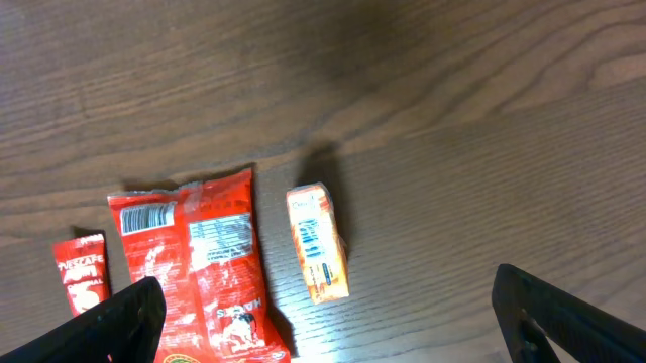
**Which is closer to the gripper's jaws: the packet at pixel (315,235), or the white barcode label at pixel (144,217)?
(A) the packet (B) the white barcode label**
(A)

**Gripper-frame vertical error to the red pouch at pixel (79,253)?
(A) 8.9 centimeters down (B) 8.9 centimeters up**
(A)

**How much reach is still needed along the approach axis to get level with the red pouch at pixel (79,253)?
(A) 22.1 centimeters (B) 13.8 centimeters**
(B)

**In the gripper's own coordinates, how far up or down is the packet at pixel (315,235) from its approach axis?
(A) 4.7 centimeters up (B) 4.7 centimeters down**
(B)

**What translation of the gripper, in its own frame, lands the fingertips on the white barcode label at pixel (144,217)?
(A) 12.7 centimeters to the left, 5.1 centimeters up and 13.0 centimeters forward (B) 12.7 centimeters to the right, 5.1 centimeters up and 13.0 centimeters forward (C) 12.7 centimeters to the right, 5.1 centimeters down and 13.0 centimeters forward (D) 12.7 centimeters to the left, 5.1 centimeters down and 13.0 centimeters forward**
(D)

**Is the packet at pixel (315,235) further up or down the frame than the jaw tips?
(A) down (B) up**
(B)

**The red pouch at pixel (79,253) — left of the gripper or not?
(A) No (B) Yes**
(B)

